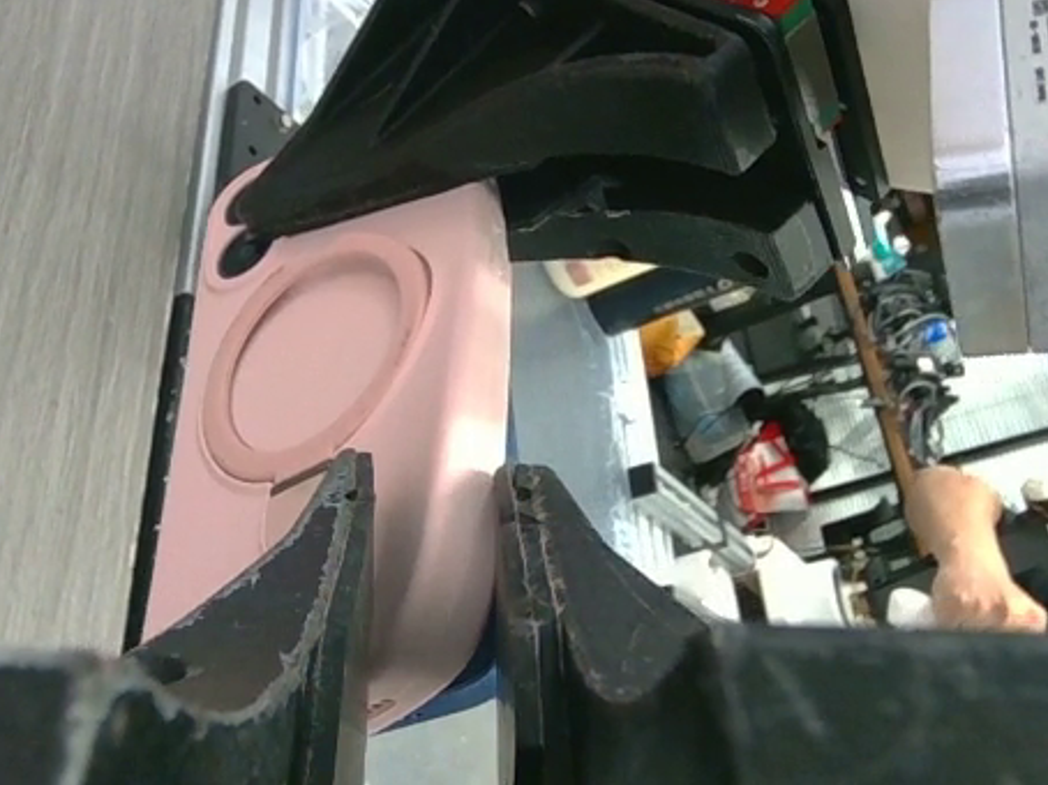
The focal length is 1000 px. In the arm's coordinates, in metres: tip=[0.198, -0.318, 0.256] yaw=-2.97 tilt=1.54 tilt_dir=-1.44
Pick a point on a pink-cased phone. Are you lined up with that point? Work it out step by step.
Pink-cased phone: at (354, 335)
Going straight down, the gripper lands at: (429, 477)
Gap right in the picture ≈ 0.007 m (measured in the arm's xy plane; from this camera angle, the point appears left of the landing spot)
Gap up in the picture ≈ 0.042 m
Picture right, in the arm's axes = (cos(yaw), sin(yaw)) = (cos(-2.97), sin(-2.97)) = (-0.985, -0.171)
Picture up, in the arm's axes = (-sin(yaw), cos(yaw)) = (0.171, -0.985)
Move = gap right × picture right + gap up × picture up = 0.007 × (-0.985, -0.171) + 0.042 × (0.171, -0.985) = (0.000, -0.043) m
Target = tip + move = (0.198, -0.318) + (0.000, -0.043) = (0.198, -0.361) m
Length of the move = √(0.000² + (-0.043)²) = 0.043 m
Lined up (within 0.02 m)? 0.043 ≥ 0.02, so no
